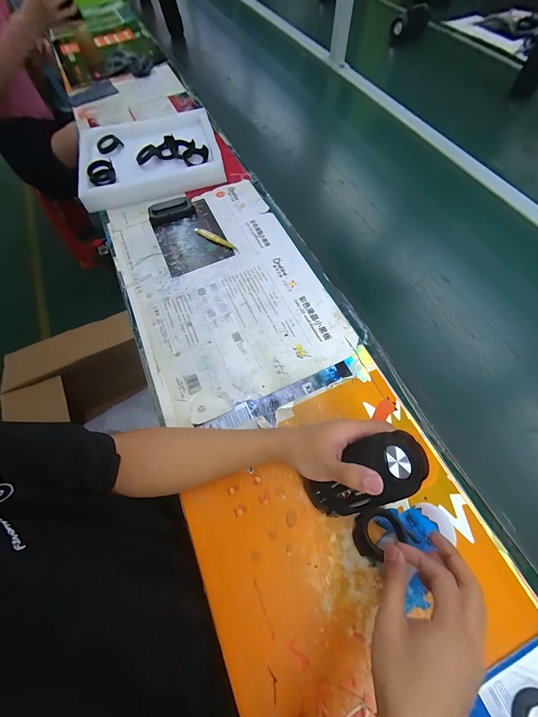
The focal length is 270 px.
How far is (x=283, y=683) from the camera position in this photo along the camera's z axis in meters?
0.309

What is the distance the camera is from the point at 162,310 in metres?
0.539

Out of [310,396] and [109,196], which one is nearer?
[310,396]

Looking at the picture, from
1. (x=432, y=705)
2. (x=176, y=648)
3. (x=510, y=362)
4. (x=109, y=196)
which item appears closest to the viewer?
(x=432, y=705)

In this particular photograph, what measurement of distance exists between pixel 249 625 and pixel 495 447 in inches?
40.11

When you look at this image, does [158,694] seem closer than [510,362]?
Yes

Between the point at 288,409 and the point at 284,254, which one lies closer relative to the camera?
the point at 288,409

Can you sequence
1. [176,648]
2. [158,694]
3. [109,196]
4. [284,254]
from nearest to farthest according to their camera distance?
[158,694], [176,648], [284,254], [109,196]

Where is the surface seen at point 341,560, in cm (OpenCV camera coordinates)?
(9.6, 26.7, 35.4)

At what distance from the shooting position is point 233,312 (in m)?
0.528

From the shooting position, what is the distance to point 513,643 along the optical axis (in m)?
0.314

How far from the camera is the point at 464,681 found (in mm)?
211

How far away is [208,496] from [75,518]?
0.164 m

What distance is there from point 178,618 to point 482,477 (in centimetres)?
107.3

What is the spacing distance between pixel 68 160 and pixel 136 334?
1.211m

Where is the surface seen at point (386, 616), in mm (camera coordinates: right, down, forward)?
(111, 245, 254)

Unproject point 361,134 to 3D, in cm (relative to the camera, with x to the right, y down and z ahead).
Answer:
(45.3, -109.8, 131.0)

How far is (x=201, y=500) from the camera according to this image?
39.0 centimetres

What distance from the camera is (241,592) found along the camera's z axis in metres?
0.344

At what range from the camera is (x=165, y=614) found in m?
0.297

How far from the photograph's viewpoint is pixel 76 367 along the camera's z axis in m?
1.002

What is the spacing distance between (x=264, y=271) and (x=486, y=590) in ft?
1.967

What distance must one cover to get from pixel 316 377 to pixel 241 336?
157 mm
